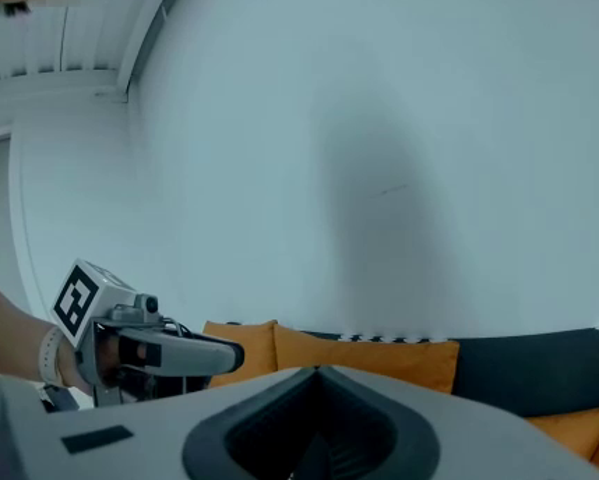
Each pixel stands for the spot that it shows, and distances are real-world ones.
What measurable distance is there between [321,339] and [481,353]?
367 mm

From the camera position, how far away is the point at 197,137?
2.712 feet

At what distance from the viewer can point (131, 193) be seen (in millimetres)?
1332

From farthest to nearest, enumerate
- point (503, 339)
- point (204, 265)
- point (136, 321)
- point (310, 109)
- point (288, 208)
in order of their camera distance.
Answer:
1. point (204, 265)
2. point (288, 208)
3. point (310, 109)
4. point (503, 339)
5. point (136, 321)

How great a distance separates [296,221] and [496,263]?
49.0 centimetres

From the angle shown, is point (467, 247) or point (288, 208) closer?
point (467, 247)

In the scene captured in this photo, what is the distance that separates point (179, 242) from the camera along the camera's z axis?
98.5cm

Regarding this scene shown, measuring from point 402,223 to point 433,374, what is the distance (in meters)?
0.305

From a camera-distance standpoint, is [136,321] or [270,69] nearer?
[136,321]

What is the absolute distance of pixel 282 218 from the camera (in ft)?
2.038

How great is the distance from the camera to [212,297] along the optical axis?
34.80 inches

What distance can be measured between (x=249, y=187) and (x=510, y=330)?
80.2 centimetres

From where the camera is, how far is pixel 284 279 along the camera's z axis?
64.7 cm

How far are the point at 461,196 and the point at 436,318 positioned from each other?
10.87 inches

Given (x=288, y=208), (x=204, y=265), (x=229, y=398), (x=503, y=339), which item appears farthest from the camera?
(x=204, y=265)

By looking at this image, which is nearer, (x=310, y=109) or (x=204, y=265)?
(x=310, y=109)

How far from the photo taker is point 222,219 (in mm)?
776

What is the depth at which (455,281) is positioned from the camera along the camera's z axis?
0.363m

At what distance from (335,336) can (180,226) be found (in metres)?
0.856

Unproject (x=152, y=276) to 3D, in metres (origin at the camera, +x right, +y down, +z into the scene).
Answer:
(-0.961, 0.226, 1.241)

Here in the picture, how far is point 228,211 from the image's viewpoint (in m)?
0.753

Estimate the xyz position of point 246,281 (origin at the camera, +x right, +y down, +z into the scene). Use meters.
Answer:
(-0.193, 0.147, 0.748)

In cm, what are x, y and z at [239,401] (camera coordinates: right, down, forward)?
(-2.4, 6.1, 6.7)
